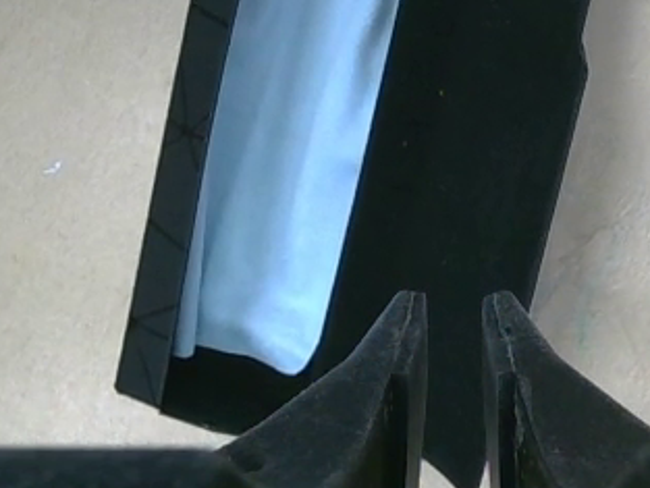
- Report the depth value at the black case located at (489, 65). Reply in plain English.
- That's 0.212 m.
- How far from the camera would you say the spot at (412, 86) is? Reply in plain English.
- It's 0.222 m away.
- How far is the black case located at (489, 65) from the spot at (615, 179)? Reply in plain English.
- approx 0.047 m
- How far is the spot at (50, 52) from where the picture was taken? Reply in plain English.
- Around 0.262 m.
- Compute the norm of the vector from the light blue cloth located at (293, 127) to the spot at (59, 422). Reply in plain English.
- I'd say 0.117 m.
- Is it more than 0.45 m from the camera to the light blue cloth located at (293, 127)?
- No
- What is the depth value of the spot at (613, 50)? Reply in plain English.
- The camera is 0.214 m from the spot at (613, 50).
